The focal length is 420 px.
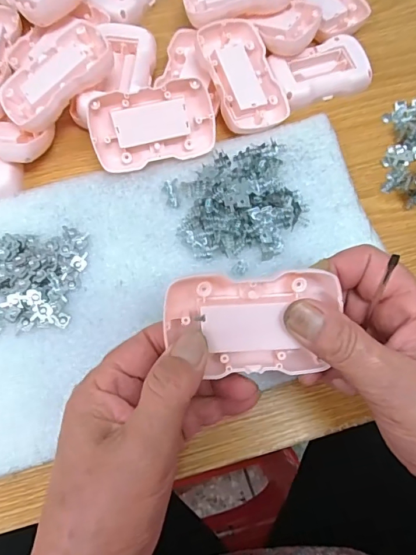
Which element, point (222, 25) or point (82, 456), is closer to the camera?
point (82, 456)

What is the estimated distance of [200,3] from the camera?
13.91 inches

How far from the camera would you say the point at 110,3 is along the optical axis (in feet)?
1.202

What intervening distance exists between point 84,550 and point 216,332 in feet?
0.355

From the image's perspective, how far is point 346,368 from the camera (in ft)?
0.646

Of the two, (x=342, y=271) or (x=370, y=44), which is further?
(x=370, y=44)

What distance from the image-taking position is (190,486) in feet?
3.137

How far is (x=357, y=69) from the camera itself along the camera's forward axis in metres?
0.349

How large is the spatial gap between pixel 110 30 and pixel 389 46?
0.247 metres

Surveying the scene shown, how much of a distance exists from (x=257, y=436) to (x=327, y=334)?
4.17 inches

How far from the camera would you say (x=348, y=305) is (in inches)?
9.19

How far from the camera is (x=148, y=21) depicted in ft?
1.261

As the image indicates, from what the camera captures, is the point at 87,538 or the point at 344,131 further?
the point at 344,131

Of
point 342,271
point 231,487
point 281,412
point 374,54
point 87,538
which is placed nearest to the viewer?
point 87,538

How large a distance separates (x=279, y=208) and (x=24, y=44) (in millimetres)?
257

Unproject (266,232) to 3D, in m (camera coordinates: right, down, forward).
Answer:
(0.041, -0.032, 0.298)

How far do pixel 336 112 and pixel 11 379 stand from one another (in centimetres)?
32.2

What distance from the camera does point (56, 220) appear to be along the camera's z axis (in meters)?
0.307

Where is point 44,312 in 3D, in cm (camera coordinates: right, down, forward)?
(-11.0, 2.4, 28.3)

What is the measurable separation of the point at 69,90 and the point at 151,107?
5.9 centimetres

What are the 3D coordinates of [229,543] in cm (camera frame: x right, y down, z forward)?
(2.3, 28.3, 44.9)

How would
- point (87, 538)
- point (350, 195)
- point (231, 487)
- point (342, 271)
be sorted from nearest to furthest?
point (87, 538), point (342, 271), point (350, 195), point (231, 487)

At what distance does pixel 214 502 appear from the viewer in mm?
946
